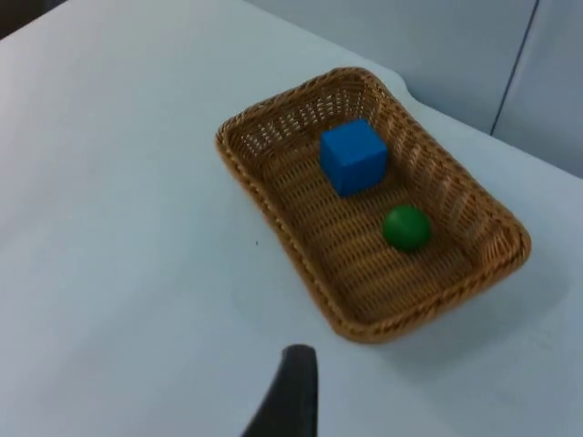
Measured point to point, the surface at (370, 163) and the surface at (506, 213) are 13.5 centimetres apart.
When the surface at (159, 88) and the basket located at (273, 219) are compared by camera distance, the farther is the surface at (159, 88).
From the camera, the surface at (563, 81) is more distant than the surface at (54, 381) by 8.1 centimetres.
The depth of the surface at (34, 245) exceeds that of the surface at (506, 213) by 8.4 centimetres.
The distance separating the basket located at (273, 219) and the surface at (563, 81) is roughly 33.6 centimetres.
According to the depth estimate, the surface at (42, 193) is 62.0 centimetres from the camera.
